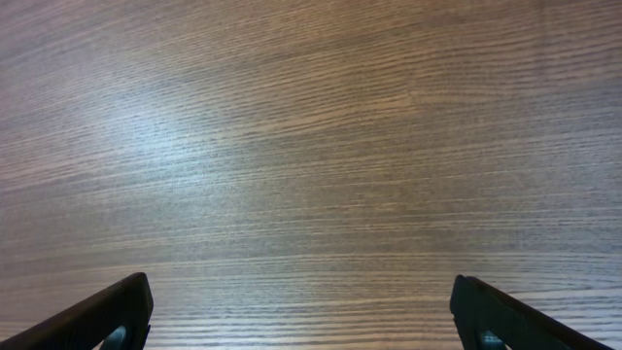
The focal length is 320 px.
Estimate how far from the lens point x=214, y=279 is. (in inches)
9.3
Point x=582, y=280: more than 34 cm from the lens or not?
No.
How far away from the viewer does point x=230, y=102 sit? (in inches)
8.8
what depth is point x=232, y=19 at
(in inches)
8.7
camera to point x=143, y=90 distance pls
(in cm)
23.9
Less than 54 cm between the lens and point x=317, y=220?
Yes.
